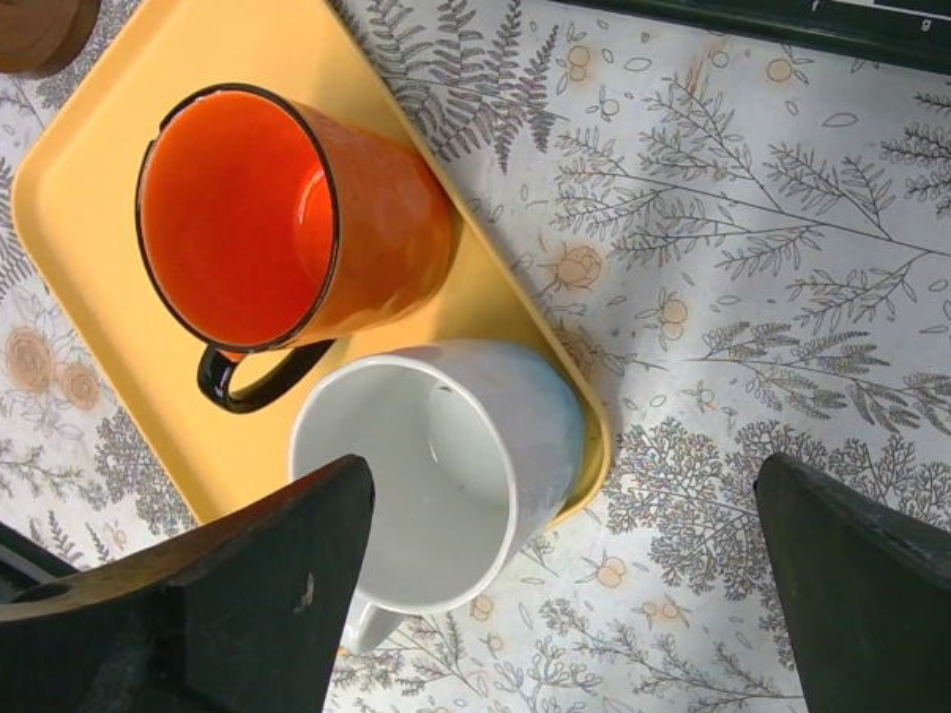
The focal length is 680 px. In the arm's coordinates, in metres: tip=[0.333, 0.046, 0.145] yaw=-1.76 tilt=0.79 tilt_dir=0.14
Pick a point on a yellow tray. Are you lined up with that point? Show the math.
Yellow tray: at (191, 43)
Spot straight below the gripper: (673, 384)
Offset right in the image ≈ -0.232 m
Offset up in the image ≈ 0.156 m
Image right, in the arm's axes = (cos(yaw), sin(yaw)) = (cos(-1.76), sin(-1.76)) = (-0.188, -0.982)
Image up, in the arm's axes = (-sin(yaw), cos(yaw)) = (0.982, -0.188)
Move = offset right · image right + offset up · image up = -0.232 · (-0.188, -0.982) + 0.156 · (0.982, -0.188) = (0.197, 0.198) m
Target = tip + move = (0.333, 0.046) + (0.197, 0.198) = (0.530, 0.244) m
Length of the move = √(0.197² + 0.198²) = 0.279 m
Lined up (within 0.02 m)? 0.279 ≥ 0.02, so no
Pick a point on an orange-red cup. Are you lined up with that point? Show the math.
Orange-red cup: at (289, 209)
Spot straight below the gripper: (673, 384)
Offset right in the image ≈ -0.155 m
Offset up in the image ≈ 0.072 m
Image right, in the arm's axes = (cos(yaw), sin(yaw)) = (cos(-1.76), sin(-1.76)) = (-0.188, -0.982)
Image up, in the arm's axes = (-sin(yaw), cos(yaw)) = (0.982, -0.188)
Move = offset right · image right + offset up · image up = -0.155 · (-0.188, -0.982) + 0.072 · (0.982, -0.188) = (0.100, 0.139) m
Target = tip + move = (0.333, 0.046) + (0.100, 0.139) = (0.433, 0.185) m
Length of the move = √(0.100² + 0.139²) = 0.171 m
Lined up (within 0.02 m)? 0.171 ≥ 0.02, so no
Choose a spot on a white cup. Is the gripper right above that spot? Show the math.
White cup: at (451, 532)
Spot straight below the gripper: (673, 384)
Offset right in the image ≈ -0.080 m
Offset up in the image ≈ -0.058 m
Image right, in the arm's axes = (cos(yaw), sin(yaw)) = (cos(-1.76), sin(-1.76)) = (-0.188, -0.982)
Image up, in the arm's axes = (-sin(yaw), cos(yaw)) = (0.982, -0.188)
Move = offset right · image right + offset up · image up = -0.080 · (-0.188, -0.982) + (-0.058) · (0.982, -0.188) = (-0.042, 0.089) m
Target = tip + move = (0.333, 0.046) + (-0.042, 0.089) = (0.291, 0.135) m
Length of the move = √((-0.042)² + 0.089²) = 0.098 m
Lined up (within 0.02 m)? 0.098 ≥ 0.02, so no
